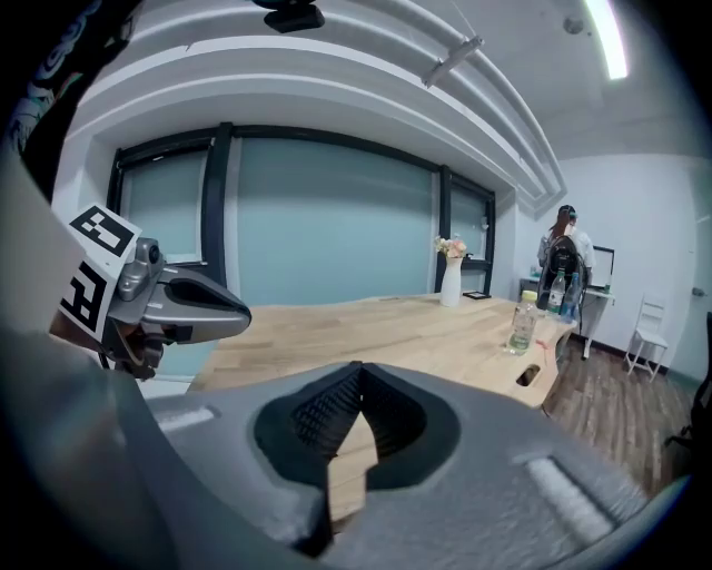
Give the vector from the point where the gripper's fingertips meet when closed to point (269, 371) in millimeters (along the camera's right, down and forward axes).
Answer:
(-186, 144, 212)

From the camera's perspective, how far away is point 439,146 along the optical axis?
975 millimetres

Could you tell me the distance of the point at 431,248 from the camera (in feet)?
4.72

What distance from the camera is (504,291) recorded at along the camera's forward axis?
1.66 m

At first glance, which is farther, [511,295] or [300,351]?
[511,295]

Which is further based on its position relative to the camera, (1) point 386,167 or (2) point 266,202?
(1) point 386,167

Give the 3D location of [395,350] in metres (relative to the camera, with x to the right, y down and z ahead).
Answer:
(0.100, 0.183, 0.424)

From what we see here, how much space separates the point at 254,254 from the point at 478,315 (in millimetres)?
1270

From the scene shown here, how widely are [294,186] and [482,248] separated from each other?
210.6cm

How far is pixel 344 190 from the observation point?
1.08 meters

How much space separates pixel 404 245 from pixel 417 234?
0.17 m

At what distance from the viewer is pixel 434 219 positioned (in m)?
1.39

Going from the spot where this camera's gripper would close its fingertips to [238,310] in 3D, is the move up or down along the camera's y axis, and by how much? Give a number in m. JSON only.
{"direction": "up", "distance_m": 0.022}

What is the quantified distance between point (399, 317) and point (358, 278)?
2.098ft

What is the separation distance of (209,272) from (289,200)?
65.3 cm

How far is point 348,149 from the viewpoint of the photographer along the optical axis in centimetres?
102.9

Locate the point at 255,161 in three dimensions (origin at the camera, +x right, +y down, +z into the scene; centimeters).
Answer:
(-65.2, -76.0, 84.1)

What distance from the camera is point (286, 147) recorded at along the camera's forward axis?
2.905 feet

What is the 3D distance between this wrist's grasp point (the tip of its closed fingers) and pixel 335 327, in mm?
461

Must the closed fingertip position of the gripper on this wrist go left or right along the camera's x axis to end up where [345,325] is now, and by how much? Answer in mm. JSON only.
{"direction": "left", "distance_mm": 36}

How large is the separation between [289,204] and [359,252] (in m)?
0.57

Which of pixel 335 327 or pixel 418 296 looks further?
pixel 418 296

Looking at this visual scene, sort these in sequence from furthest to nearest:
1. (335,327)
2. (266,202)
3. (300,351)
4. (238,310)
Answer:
(266,202), (335,327), (300,351), (238,310)

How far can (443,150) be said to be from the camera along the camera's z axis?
102.6 cm

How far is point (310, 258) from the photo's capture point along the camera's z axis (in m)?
1.09

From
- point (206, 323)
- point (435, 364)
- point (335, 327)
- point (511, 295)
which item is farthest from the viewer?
point (511, 295)

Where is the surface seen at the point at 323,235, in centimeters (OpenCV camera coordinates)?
(-23.2, -30.7, 109.0)
